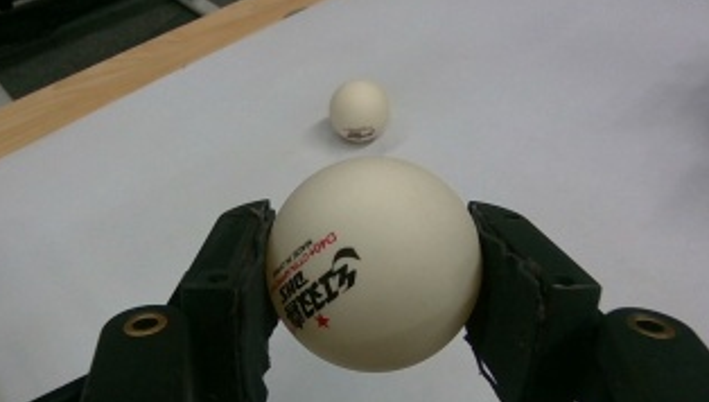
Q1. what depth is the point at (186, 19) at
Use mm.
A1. roughly 1766 millimeters

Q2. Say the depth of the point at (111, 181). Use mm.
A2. roughly 312 millimeters

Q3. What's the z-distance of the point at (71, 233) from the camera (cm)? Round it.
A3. roughly 28 centimeters

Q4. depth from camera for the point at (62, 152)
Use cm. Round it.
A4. roughly 33 centimeters

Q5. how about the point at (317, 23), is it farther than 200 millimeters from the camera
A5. yes

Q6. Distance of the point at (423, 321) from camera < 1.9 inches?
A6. no

